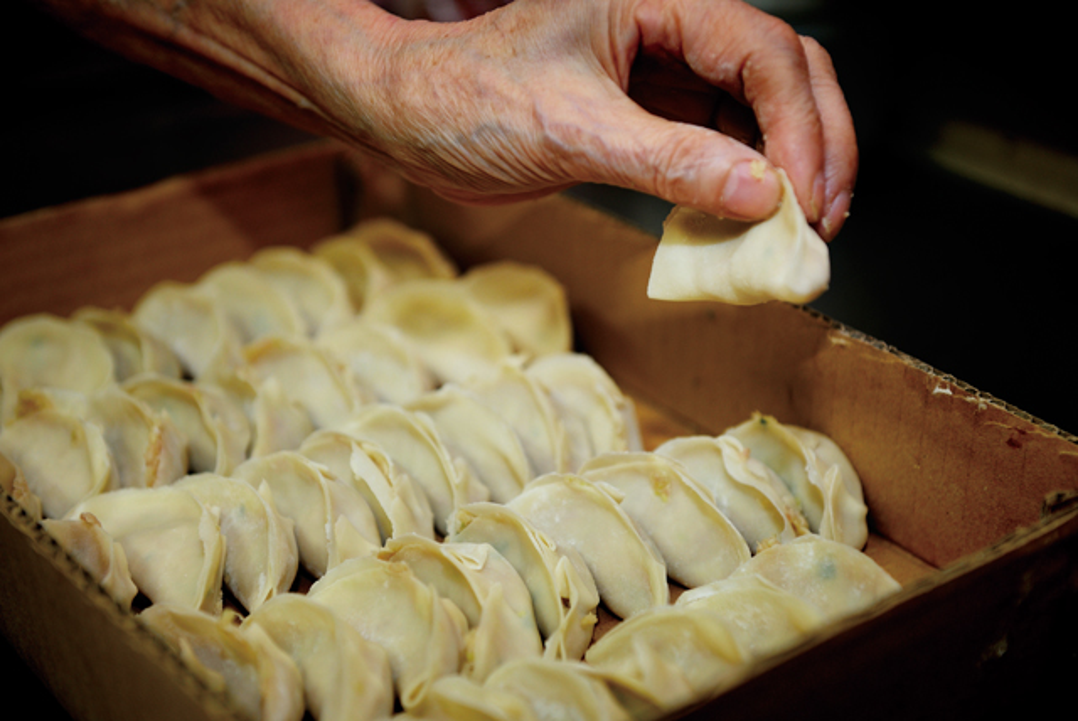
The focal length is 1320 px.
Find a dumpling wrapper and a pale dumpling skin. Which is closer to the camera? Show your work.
Dumpling wrapper: pixel (740, 256), depth ≈ 47.5 cm
Pale dumpling skin: pixel (672, 516), depth ≈ 53.0 cm
Compare the depths: 47.5 < 53.0
Answer: dumpling wrapper
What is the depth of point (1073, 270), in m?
0.64
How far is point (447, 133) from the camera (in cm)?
52.5
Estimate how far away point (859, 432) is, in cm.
56.1
